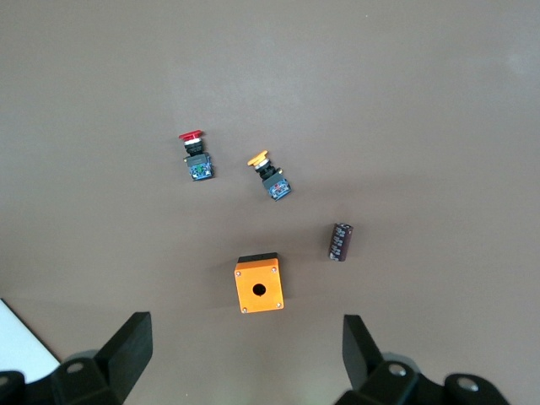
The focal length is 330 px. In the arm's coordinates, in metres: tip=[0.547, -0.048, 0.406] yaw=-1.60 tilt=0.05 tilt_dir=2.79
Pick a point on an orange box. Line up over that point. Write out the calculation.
Orange box: at (257, 278)
Going straight down, the gripper lands at: (267, 198)
Error right in the picture ≈ -0.015 m
Error up in the picture ≈ -0.122 m
Picture right, in the arm's axes = (cos(yaw), sin(yaw)) = (cos(-1.60), sin(-1.60)) = (-0.029, -1.000)
Picture up, in the arm's axes = (-sin(yaw), cos(yaw)) = (1.000, -0.029)
Move = error right * picture right + error up * picture up = -0.015 * (-0.029, -1.000) + (-0.122) * (1.000, -0.029) = (-0.122, 0.019) m
Target = tip + move = (0.547, -0.048) + (-0.122, 0.019) = (0.425, -0.029) m
Distance to move = sqrt((-0.122)^2 + 0.019^2) = 0.123 m
Lined up before moving (within 0.02 m)? 0.123 >= 0.02, so no
